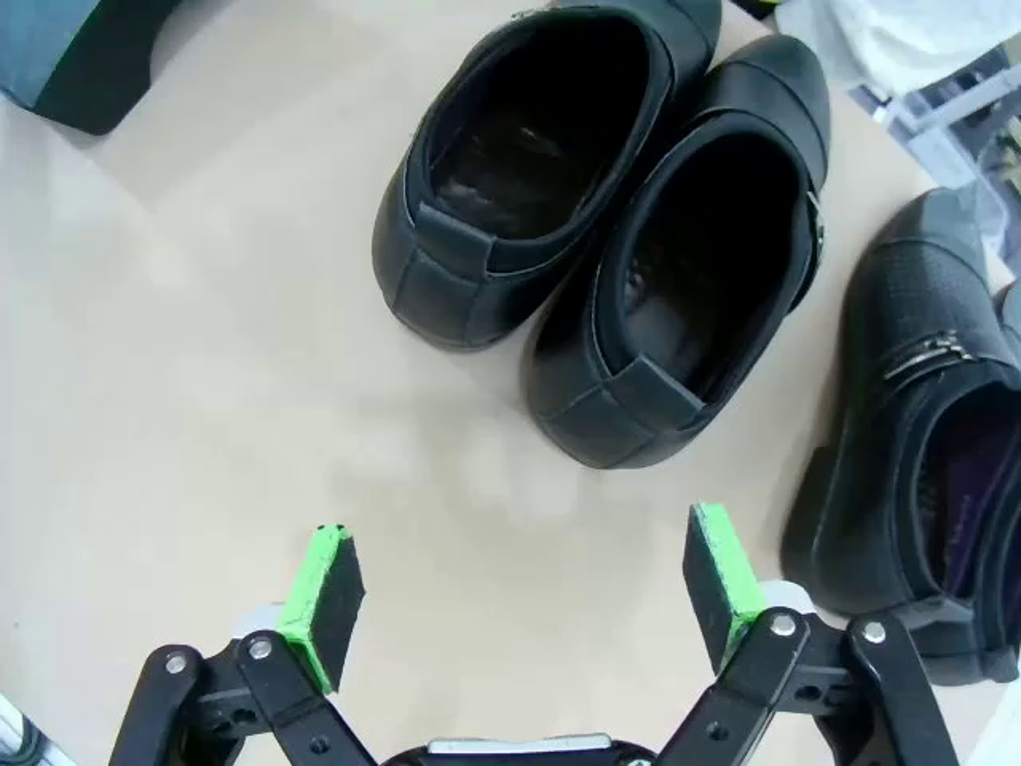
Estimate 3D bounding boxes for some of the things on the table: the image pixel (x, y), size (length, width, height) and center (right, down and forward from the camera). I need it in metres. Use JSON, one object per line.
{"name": "black leather shoe", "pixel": [669, 315], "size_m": [0.258, 0.069, 0.101], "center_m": [0.094, -0.082, 0.222]}

